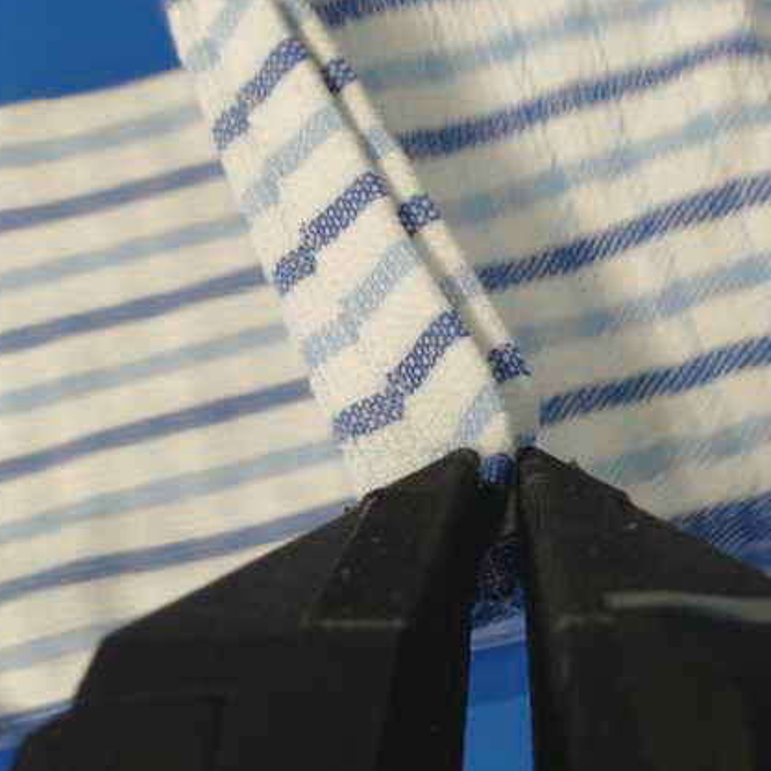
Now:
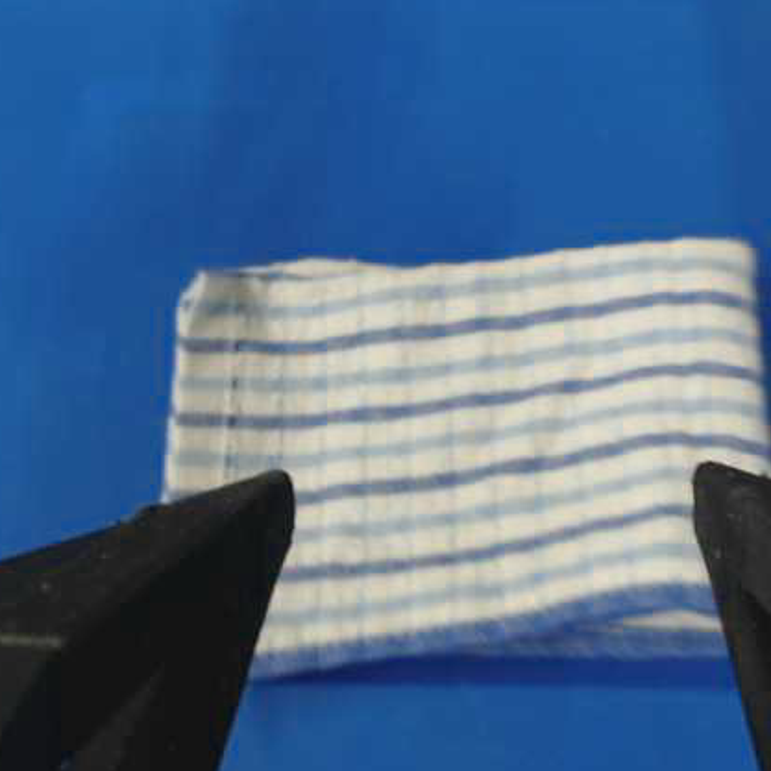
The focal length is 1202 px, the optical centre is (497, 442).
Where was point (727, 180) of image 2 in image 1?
out of view
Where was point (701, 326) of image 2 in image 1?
[538, 74]
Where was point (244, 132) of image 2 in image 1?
out of view
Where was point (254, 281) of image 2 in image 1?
out of view
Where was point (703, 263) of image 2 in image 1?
out of view
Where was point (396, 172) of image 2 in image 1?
out of view
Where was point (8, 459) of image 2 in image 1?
out of view
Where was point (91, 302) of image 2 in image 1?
out of view
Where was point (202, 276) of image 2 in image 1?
out of view
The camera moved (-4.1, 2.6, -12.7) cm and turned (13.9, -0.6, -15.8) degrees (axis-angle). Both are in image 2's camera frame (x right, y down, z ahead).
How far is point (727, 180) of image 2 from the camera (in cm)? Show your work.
Same point in image 1: out of view, so can't triangulate
Depth by eye ≈ 41.7 cm
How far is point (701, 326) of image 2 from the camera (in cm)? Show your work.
Same point in image 1: (538, 74)
Lens distortion: small
Corrected for the turn = (538, 74) rotated by (-13.9, 0.6, 15.8) degrees = (604, 398)
Shift in x = 604 - 701 = -97 px
Pixels from centre = 604 - 497 = 107 px
Depth = (focal length * move right - pixels from centre * move ahead) / shift = (1202 * (-4.1) - 107 * (-12.7)) / (-97) = (-4928.2 - (-1358.9)) / (-97) = -3569.3 / (-97) = 36.8 cm
